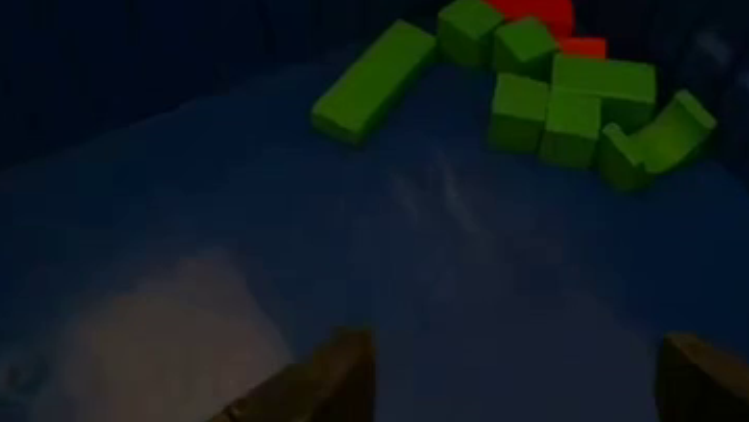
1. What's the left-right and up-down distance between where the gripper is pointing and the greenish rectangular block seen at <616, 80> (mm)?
86 millimetres to the right, then 6 millimetres up
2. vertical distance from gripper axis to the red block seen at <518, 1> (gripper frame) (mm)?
48 millimetres up
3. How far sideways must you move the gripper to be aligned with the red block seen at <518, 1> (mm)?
34 millimetres to the right
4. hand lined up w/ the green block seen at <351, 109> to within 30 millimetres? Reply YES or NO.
NO
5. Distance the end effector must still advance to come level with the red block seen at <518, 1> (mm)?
Approx. 363 millimetres
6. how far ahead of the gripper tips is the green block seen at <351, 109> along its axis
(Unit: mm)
Approx. 283 millimetres
